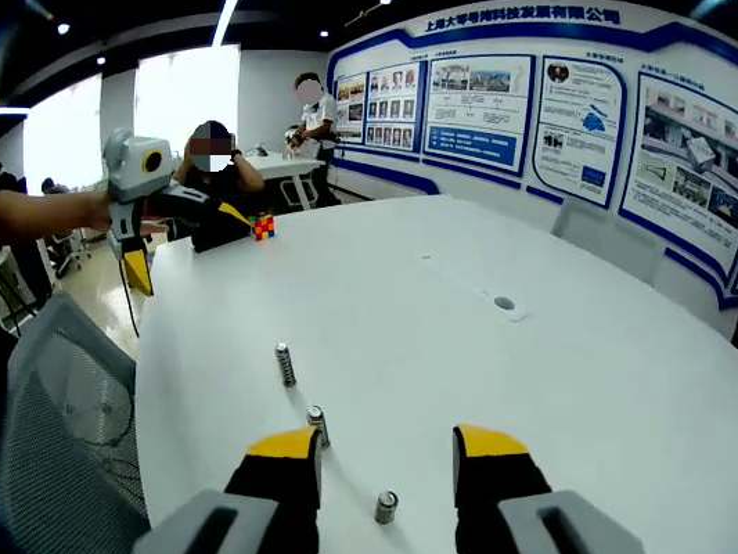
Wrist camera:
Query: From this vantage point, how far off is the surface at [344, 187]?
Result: 4.48 m.
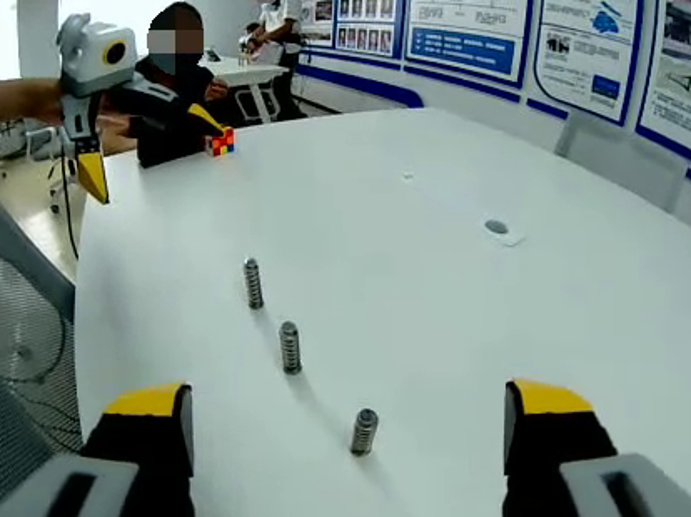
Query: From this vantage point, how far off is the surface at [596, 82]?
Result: 1.47 m.
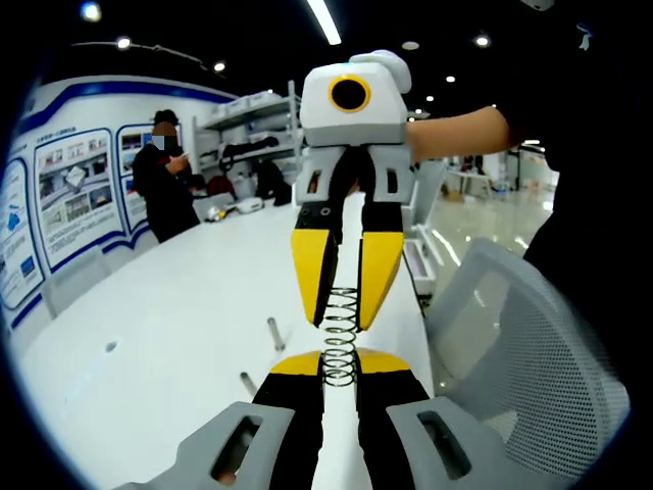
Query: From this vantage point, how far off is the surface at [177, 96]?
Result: 1.65 m.
